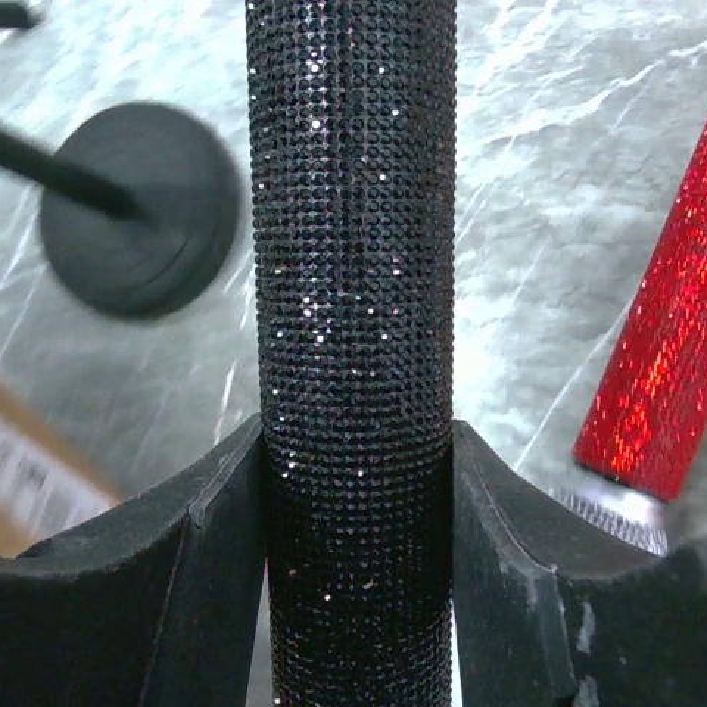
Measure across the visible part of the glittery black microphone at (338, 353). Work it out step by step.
Actual size ≈ 3.7 cm
Edges: (259, 353), (451, 353)
Size in pixels = 451 − 259 = 192 px
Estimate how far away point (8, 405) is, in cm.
23.0
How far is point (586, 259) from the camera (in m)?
0.264
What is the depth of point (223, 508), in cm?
9.9
